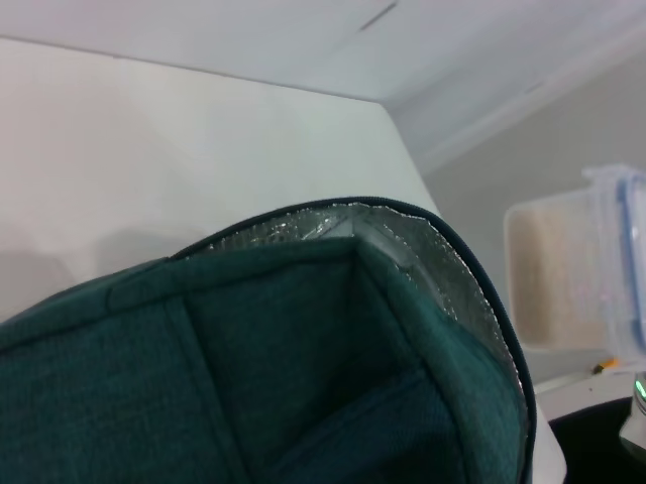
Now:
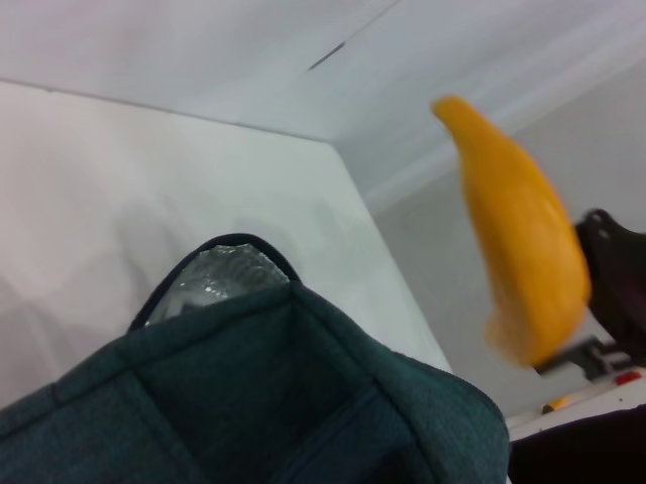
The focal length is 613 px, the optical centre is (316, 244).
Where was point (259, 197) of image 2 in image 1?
[312, 157]
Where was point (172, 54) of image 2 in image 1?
[230, 20]
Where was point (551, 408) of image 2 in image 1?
[602, 368]
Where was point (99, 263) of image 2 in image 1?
[166, 220]
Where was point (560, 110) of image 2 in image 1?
[621, 66]
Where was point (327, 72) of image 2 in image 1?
[379, 32]
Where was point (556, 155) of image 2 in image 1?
[616, 113]
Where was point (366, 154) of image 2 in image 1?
[418, 114]
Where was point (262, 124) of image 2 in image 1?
[315, 85]
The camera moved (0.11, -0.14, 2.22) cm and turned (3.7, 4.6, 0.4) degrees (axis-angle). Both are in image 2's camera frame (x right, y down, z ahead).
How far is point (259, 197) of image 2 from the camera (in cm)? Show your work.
Same point in image 1: (312, 157)
Lens distortion: small
Without the rotation = (312, 157) rotated by (-3.7, -4.6, -0.4) degrees = (262, 197)
Parallax in x = 262 - 259 = 3 px, too small to triangulate
Depth by eye ≈ 63.1 cm
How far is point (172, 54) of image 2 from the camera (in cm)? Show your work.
Same point in image 1: (230, 20)
Lens distortion: small
Without the rotation = (230, 20) rotated by (-3.7, -4.6, -0.4) degrees = (180, 62)
Parallax in x = 180 - 172 = 8 px, too small to triangulate
Depth by eye ≈ 47.0 cm
